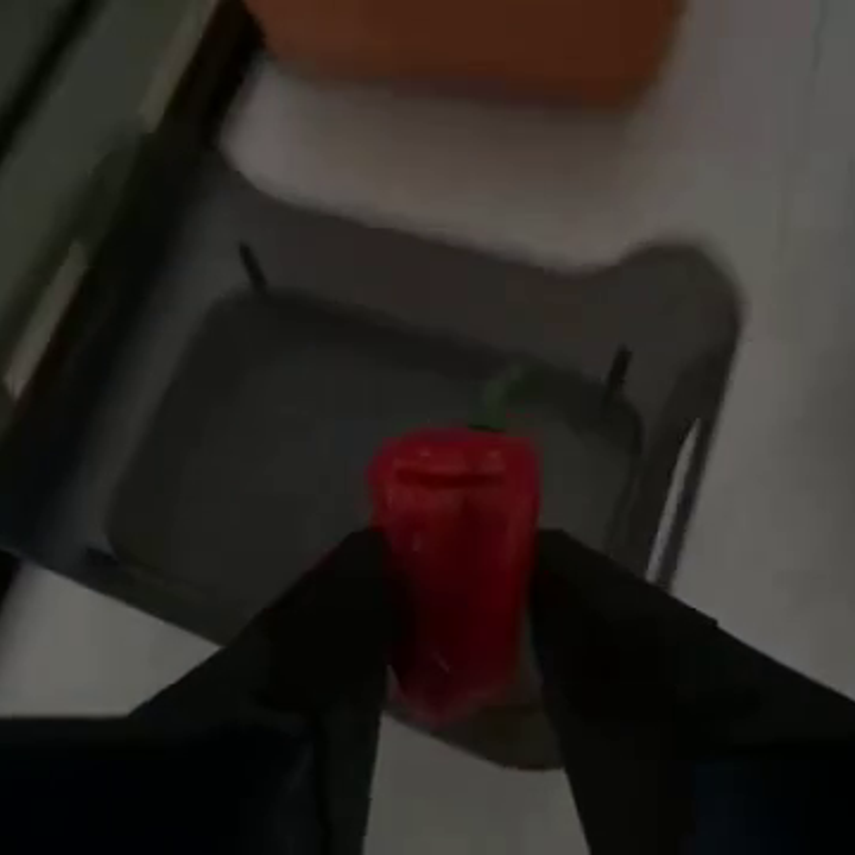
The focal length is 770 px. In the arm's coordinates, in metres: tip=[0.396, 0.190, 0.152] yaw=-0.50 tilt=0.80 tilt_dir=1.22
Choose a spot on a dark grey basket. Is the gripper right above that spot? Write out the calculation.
Dark grey basket: pixel (347, 452)
Spot straight below the gripper: (468, 569)
Error right in the picture ≈ -0.053 m
Error up in the picture ≈ 0.089 m
Picture right, in the arm's axes = (cos(yaw), sin(yaw)) = (cos(-0.50), sin(-0.50)) = (0.878, -0.479)
Picture up, in the arm's axes = (-sin(yaw), cos(yaw)) = (0.479, 0.878)
Move = error right · picture right + error up · picture up = -0.053 · (0.878, -0.479) + 0.089 · (0.479, 0.878) = (-0.004, 0.104) m
New position = tip + move = (0.396, 0.190) + (-0.004, 0.104) = (0.392, 0.294) m
Length of the move = √((-0.004)² + 0.104²) = 0.104 m
Lined up (within 0.02 m)? 0.104 ≥ 0.02, so no
